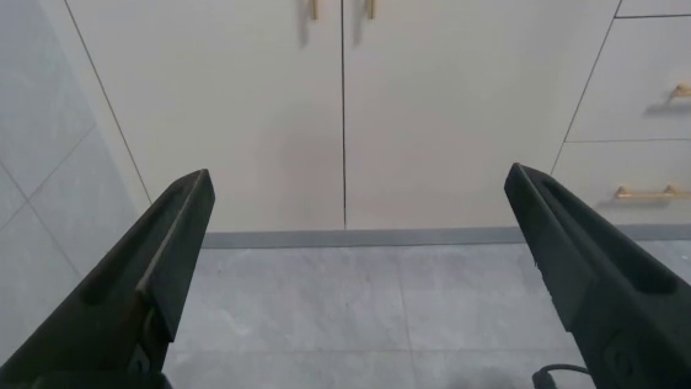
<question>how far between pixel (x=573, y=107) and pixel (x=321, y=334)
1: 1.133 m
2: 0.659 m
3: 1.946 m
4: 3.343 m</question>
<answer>2</answer>
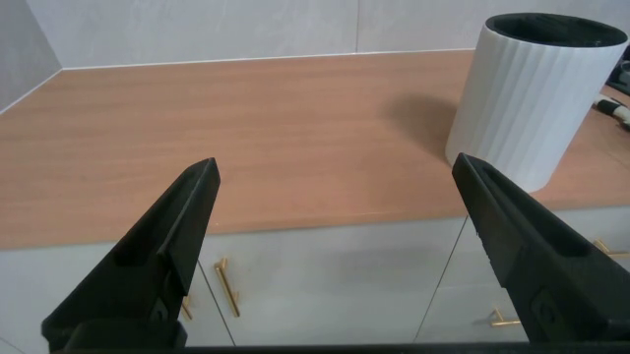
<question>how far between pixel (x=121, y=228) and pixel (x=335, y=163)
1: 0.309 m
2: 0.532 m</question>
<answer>1</answer>
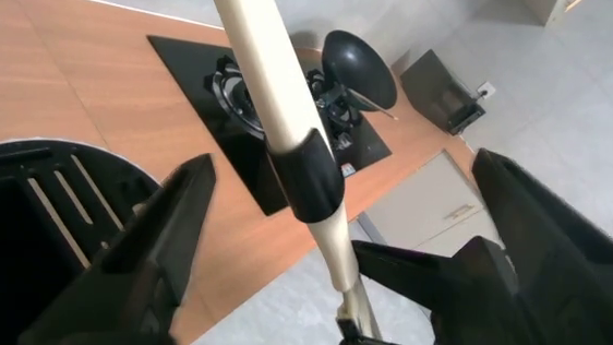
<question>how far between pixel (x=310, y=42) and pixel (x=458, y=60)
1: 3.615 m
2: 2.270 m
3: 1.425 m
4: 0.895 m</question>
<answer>4</answer>
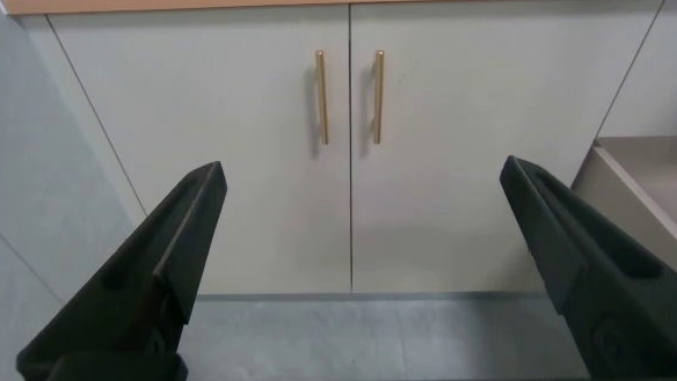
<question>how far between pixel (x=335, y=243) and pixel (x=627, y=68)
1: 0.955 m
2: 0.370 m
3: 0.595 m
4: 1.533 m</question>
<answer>3</answer>
